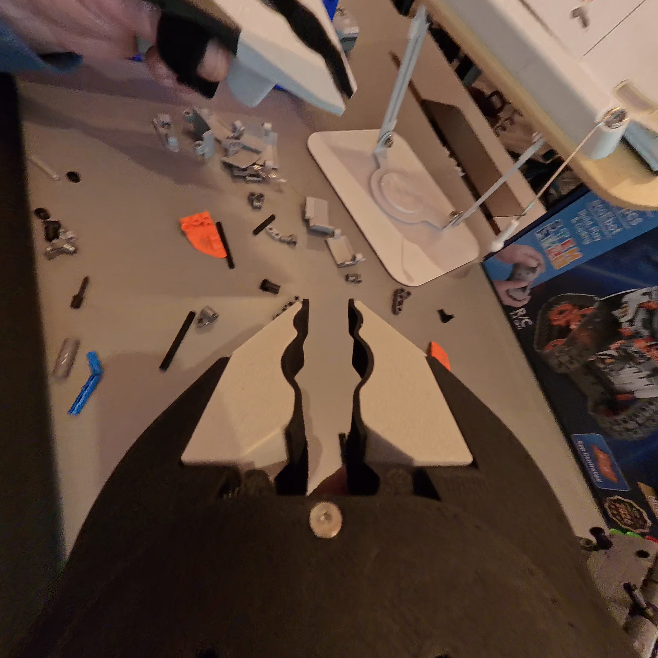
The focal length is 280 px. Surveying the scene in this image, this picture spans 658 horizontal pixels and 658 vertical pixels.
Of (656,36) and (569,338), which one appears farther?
(569,338)

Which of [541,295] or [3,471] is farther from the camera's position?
[541,295]

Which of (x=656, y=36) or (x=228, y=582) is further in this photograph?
(x=656, y=36)

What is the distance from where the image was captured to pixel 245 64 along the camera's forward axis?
5.83 inches

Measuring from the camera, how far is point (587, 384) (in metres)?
0.277

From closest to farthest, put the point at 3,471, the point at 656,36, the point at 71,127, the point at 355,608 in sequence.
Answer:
the point at 355,608, the point at 3,471, the point at 656,36, the point at 71,127

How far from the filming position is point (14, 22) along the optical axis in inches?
6.52

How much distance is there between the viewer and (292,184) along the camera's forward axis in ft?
0.976

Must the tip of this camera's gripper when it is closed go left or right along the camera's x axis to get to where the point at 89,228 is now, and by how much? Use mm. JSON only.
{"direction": "left", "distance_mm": 180}

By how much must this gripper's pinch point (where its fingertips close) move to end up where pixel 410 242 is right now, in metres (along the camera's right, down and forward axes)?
(0.095, -0.087, 0.173)

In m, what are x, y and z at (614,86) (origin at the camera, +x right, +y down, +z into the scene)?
(0.175, -0.149, 0.169)

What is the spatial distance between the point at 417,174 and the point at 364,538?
43.3cm

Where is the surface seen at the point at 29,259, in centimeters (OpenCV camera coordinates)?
(-19.2, -4.5, 17.7)

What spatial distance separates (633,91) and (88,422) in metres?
0.385

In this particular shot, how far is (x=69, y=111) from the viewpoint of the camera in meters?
0.235

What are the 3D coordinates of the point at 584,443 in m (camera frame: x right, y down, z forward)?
(0.264, 0.118, 0.285)

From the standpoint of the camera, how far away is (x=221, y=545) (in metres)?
0.046

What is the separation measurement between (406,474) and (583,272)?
1.072 feet

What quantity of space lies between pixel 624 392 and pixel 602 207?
172 millimetres

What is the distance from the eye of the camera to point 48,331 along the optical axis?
175 millimetres

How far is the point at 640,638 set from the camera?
0.378ft

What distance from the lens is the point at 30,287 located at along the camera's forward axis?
171mm

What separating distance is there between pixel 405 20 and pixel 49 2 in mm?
721

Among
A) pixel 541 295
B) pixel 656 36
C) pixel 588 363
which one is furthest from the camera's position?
pixel 541 295

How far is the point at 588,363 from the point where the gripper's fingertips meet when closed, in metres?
0.289

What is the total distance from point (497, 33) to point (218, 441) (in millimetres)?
284

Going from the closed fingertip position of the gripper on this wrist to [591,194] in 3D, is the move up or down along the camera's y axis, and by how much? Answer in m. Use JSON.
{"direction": "up", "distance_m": 0.113}
